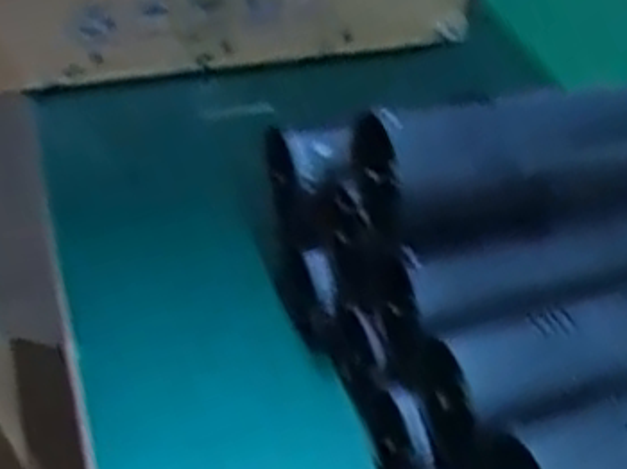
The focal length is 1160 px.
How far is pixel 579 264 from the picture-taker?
493 millimetres

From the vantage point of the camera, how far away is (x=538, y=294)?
1.598 feet

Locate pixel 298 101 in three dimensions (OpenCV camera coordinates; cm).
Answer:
(-1.1, -9.7, 85.1)

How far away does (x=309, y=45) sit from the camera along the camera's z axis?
0.839 meters

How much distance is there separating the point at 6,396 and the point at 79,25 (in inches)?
17.16

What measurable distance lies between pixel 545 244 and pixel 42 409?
0.667 m

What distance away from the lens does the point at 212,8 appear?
2.613 feet

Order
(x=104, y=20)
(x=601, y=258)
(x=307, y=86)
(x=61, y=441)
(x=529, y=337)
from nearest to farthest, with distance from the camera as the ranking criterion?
(x=529, y=337)
(x=601, y=258)
(x=104, y=20)
(x=307, y=86)
(x=61, y=441)

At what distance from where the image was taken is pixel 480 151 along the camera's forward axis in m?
0.501

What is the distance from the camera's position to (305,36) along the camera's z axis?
833 mm

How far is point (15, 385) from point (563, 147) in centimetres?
71.0

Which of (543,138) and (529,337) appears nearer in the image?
(529,337)

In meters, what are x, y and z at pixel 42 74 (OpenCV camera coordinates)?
(-0.178, -0.105, 0.787)

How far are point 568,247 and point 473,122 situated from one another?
68 millimetres

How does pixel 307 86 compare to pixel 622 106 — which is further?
pixel 307 86

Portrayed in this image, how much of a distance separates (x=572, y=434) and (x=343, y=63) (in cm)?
48.5

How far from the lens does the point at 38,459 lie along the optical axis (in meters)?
1.033

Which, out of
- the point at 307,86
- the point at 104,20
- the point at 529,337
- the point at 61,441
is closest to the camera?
the point at 529,337

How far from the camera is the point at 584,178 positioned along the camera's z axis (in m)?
0.517

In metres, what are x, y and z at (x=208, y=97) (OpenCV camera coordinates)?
(-0.073, -0.096, 0.829)

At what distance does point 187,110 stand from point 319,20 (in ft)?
0.367

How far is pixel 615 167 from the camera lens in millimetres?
521

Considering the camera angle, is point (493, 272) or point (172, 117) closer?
point (493, 272)
